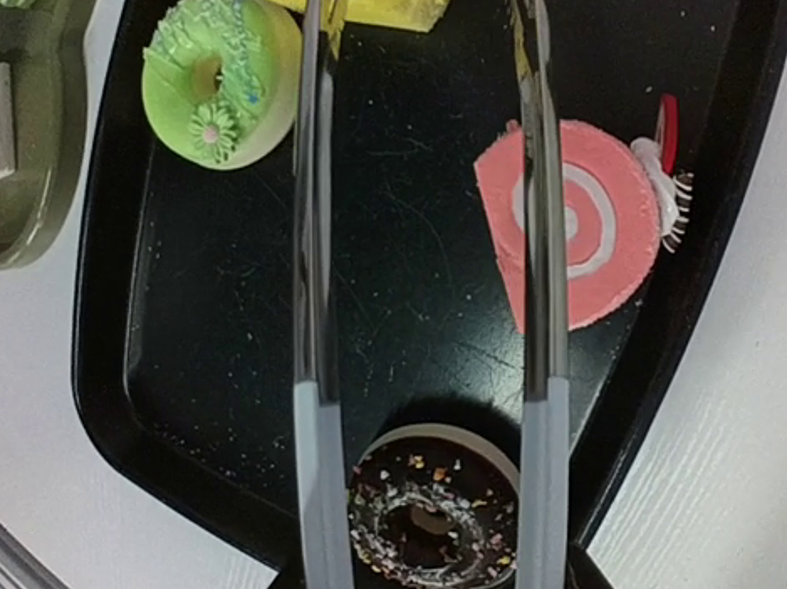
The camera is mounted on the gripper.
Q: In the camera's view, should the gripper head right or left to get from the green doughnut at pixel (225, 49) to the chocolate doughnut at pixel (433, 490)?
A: Right.
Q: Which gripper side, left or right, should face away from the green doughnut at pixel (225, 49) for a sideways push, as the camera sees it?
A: Right.
